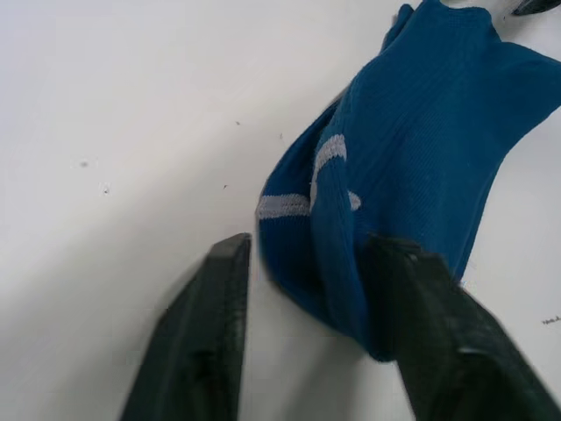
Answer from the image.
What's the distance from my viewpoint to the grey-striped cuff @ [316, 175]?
It's roughly 9.8 centimetres from the lens.
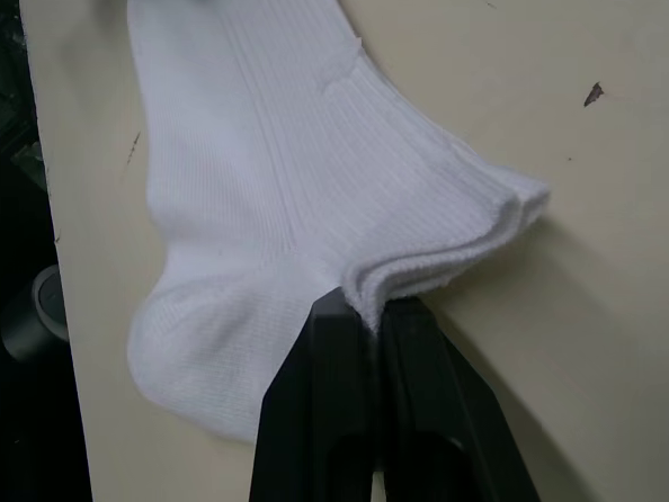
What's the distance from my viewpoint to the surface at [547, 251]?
It's roughly 9.2 centimetres from the lens.
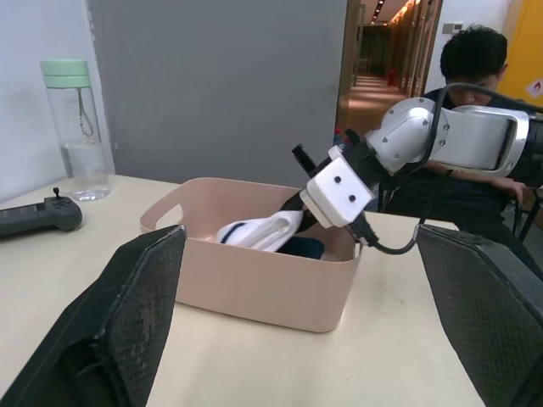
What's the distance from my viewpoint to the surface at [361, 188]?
It's roughly 29.6 centimetres from the lens.
